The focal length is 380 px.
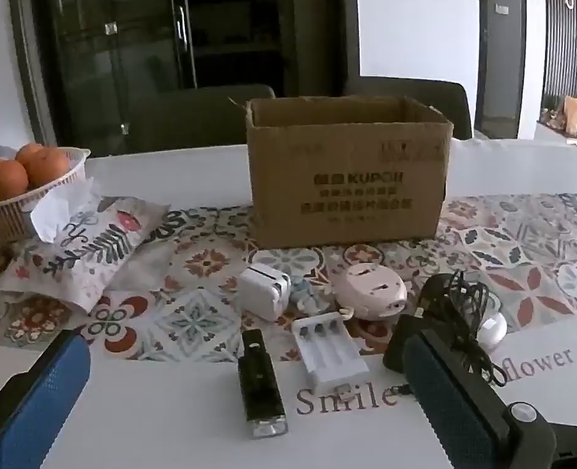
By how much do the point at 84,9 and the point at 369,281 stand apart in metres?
1.777

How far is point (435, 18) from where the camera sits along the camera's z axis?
54.40 inches

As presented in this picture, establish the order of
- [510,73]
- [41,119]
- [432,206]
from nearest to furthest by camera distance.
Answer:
[432,206] < [41,119] < [510,73]

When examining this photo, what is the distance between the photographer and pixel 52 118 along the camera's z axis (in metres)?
1.570

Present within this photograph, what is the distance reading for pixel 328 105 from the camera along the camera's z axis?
497 millimetres

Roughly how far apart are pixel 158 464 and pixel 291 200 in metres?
0.288

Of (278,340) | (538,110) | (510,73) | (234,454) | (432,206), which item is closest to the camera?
(234,454)

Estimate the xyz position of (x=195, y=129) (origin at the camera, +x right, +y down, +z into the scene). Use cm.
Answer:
(-21.4, -24.4, 84.2)

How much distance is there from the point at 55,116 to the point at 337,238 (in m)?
1.768

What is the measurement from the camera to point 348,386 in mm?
283

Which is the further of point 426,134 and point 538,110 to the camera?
point 538,110

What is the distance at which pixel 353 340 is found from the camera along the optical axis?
1.085ft

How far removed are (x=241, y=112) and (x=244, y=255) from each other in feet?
1.642

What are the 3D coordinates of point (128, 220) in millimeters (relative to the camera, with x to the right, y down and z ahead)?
(-195, -17, 435)

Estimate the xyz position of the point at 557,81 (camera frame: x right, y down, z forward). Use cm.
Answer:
(213.1, -114.7, 222.4)

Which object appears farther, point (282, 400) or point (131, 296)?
point (131, 296)

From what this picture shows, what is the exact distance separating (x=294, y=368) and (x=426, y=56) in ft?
5.222

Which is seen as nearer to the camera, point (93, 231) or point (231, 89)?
point (93, 231)

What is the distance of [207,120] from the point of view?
2.757 ft

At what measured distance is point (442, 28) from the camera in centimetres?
140.5

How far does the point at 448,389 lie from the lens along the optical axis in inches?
3.30

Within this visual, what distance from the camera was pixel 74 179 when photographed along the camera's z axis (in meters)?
0.538

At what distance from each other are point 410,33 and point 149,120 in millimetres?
1198
